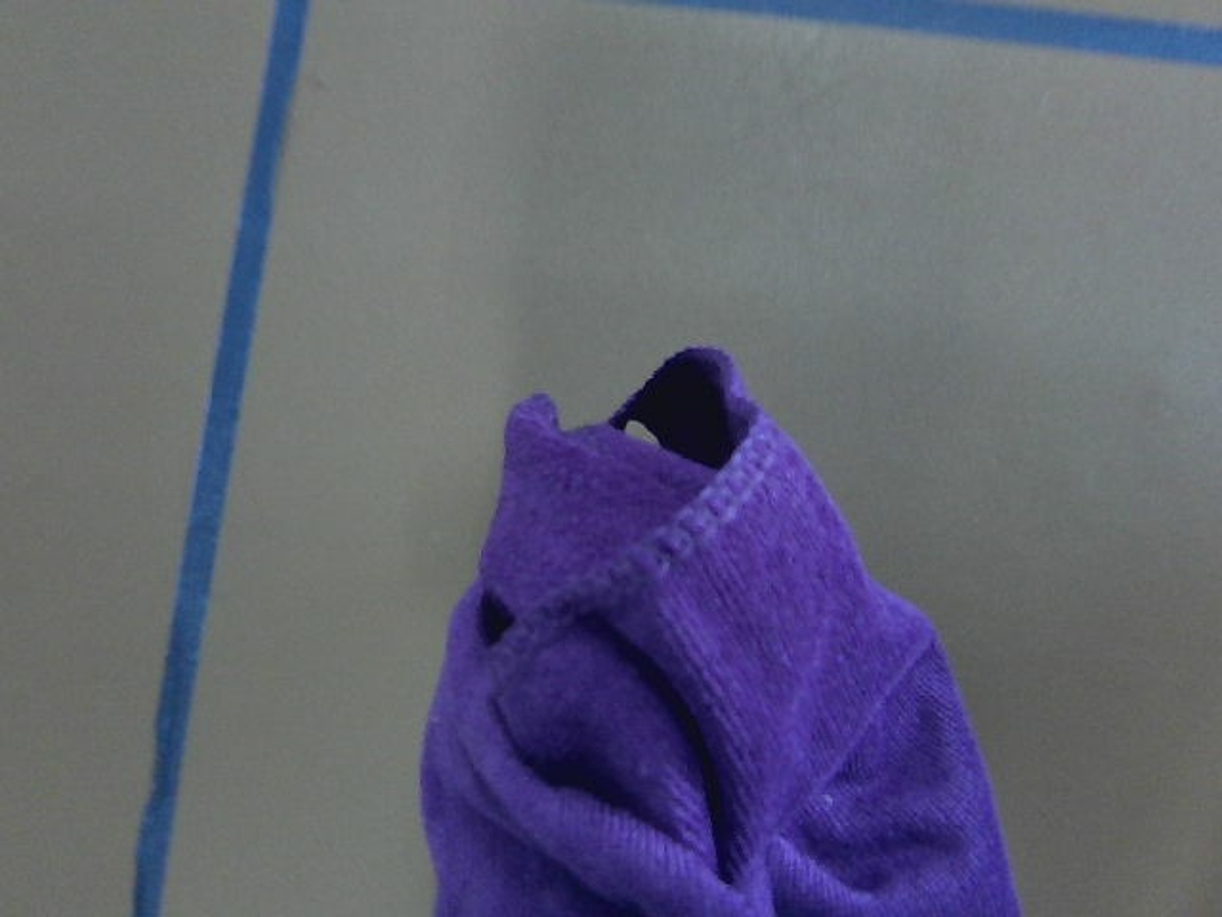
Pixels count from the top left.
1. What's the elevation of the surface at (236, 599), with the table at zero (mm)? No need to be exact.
It's 0 mm up.
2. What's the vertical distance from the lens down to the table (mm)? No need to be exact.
It's 241 mm up.
